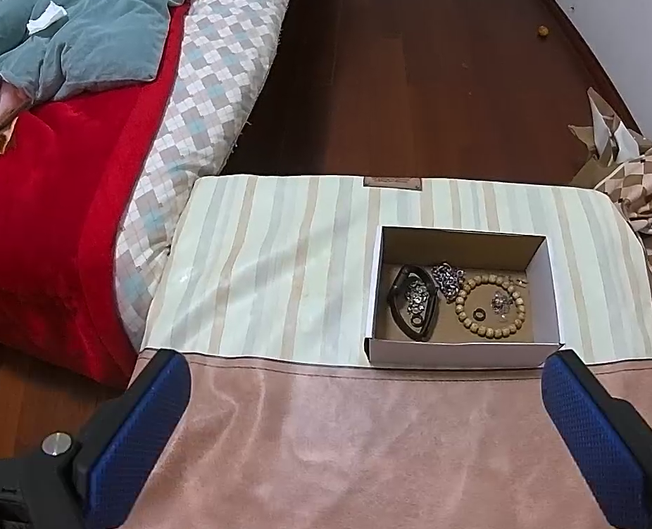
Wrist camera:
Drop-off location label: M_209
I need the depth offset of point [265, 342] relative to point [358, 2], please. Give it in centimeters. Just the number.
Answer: -118.3
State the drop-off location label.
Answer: The drop-off location label is M_209.
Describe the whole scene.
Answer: An open, shallow box holding a beaded bracelet, a black band and some silvery trinkets rests on a surface covered in striped and pinkish material. A bed with red and checkered bedding is on the left, and a dark reddish-brown wooden floor lies behind. Two blue-padded gripper fingers reach in from the bottom corners.
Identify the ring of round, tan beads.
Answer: It is a beaded bracelet.
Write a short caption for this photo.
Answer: Small accessories in an open box
